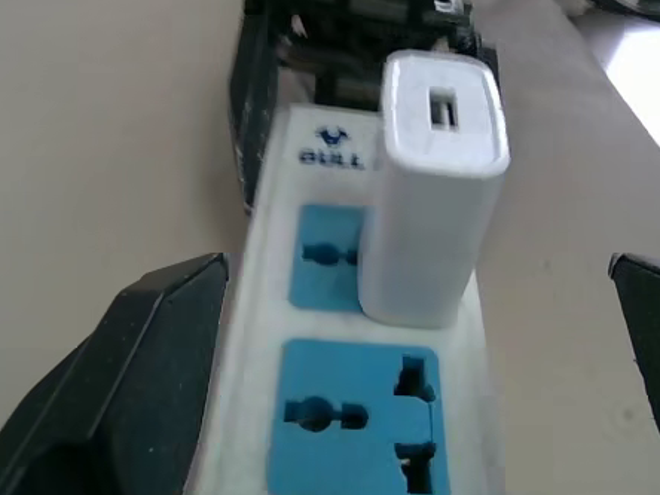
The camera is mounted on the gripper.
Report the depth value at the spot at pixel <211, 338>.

The depth is 0.099 m.

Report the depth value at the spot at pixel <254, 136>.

The depth is 0.182 m.

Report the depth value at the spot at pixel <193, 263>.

The depth is 0.097 m.

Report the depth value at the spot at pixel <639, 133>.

The depth is 0.230 m.

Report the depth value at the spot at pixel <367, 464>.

The depth is 0.110 m.

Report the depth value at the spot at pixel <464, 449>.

The depth is 0.113 m.

